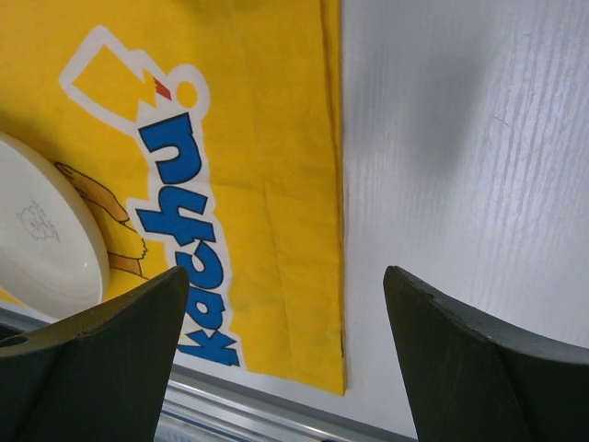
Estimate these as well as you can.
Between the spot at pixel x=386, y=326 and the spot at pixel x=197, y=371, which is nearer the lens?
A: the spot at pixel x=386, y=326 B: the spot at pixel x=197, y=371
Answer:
A
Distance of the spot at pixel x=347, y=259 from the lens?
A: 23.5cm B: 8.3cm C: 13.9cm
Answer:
A
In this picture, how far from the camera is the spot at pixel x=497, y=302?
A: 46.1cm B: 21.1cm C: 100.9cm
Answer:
B
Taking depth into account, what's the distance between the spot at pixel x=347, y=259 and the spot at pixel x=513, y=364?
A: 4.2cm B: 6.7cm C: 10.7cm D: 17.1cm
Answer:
D
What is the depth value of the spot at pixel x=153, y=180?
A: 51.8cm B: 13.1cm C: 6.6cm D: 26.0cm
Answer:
D
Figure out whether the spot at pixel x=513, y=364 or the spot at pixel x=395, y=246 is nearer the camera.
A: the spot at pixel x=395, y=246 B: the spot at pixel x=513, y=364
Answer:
B
